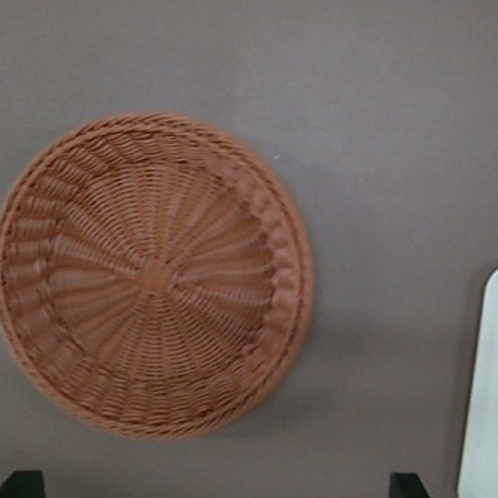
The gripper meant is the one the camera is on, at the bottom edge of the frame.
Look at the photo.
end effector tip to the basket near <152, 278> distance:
0.414 m
